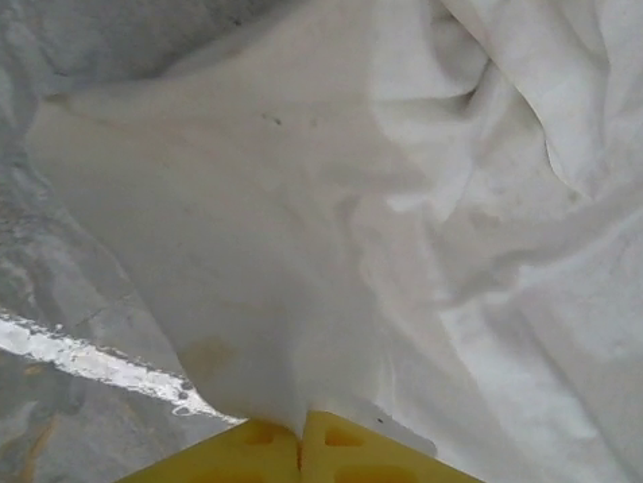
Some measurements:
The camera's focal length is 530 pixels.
**Checking: how far is point [401, 328] from my camera right now?
a) 48.3 centimetres
b) 17.8 centimetres
c) 10.8 centimetres
d) 29.3 centimetres**
d

**Please identify which of point [41, 95] and point [585, 404] is nearest the camera.
a) point [41, 95]
b) point [585, 404]**
a

**Depth of point [308, 54] from the viewer?
a) 61.4 centimetres
b) 103.1 centimetres
c) 36.6 centimetres
d) 21.8 centimetres**
d

**From the camera's point of view, is point [492, 293] more than 50 centimetres away?
a) Yes
b) No**
b

